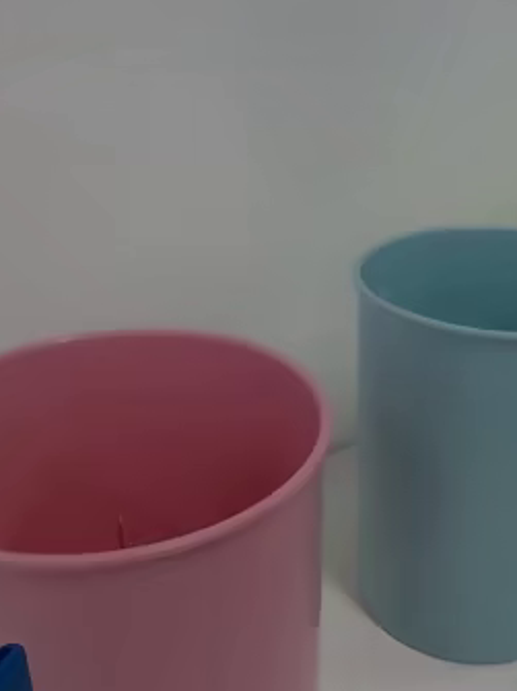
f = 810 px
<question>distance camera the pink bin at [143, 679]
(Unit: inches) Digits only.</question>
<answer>10.6</answer>
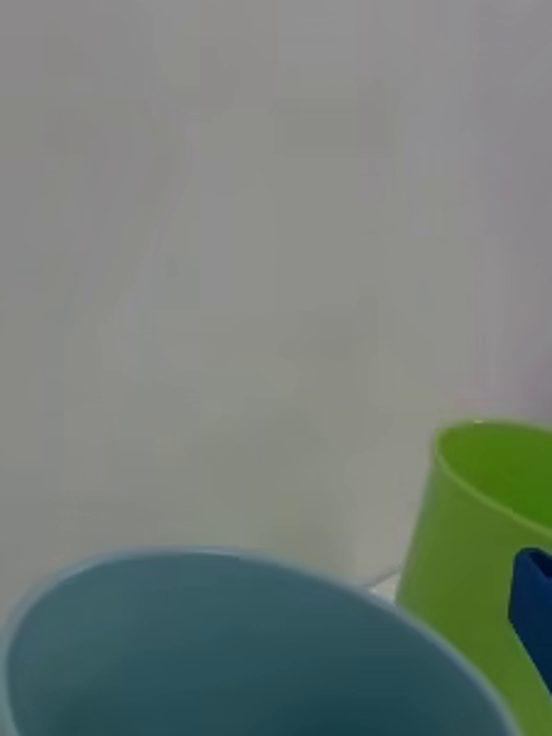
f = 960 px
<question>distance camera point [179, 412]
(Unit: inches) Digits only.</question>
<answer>20.6</answer>
